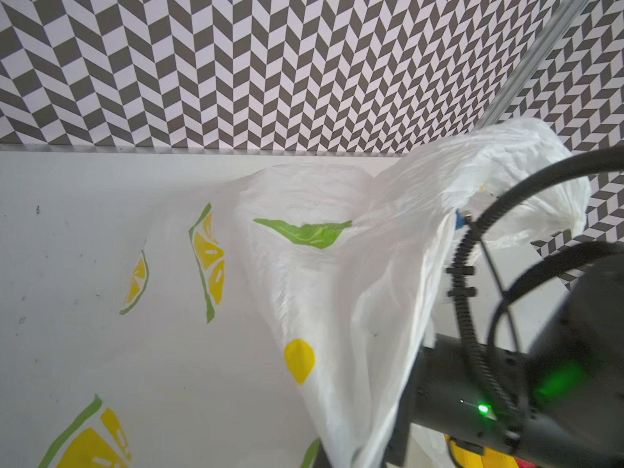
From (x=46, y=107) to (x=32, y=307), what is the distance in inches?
10.11

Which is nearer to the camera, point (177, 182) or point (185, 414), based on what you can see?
point (185, 414)

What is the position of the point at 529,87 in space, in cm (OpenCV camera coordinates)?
(55.2, -34.9, 63.0)

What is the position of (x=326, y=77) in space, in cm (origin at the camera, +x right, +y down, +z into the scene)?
(3.1, -25.9, 48.0)

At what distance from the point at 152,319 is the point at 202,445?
0.433ft

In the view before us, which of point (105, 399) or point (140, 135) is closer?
point (105, 399)

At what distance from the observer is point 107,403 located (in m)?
0.25

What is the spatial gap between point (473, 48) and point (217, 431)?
75.8cm

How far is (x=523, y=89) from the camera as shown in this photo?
2.109 feet

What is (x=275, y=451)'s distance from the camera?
25.4cm

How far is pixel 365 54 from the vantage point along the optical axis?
47.3cm

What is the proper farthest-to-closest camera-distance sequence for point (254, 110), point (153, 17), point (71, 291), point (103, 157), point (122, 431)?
point (254, 110) > point (103, 157) > point (153, 17) > point (71, 291) > point (122, 431)

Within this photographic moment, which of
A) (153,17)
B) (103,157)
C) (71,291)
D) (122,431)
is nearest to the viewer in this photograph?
(122,431)

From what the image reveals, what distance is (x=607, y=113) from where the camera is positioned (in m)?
0.50

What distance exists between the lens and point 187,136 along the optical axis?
0.47 metres

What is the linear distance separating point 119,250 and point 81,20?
250 mm

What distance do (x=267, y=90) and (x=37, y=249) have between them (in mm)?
363

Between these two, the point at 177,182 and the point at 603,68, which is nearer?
the point at 177,182

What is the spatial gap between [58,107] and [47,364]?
315 mm

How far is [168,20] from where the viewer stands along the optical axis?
36.4 centimetres

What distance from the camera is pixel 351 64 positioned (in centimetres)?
47.8

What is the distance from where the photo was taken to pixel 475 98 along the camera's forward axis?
0.65 metres

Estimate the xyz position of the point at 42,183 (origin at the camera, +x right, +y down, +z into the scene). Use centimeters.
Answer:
(-34.1, -5.8, 37.1)
